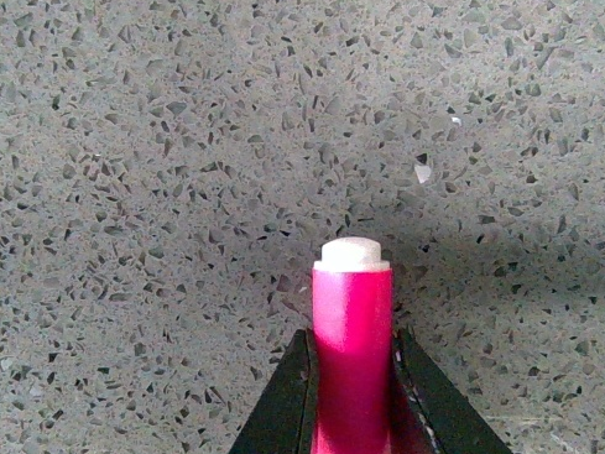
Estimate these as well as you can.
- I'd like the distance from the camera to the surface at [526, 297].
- 10.2cm
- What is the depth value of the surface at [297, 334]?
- 9.6cm
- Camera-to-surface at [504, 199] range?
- 10.2cm
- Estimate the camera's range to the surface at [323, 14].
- 10.4cm
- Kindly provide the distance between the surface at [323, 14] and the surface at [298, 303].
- 6.1cm
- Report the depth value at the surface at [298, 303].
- 10.3cm
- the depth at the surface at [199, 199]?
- 10.5cm
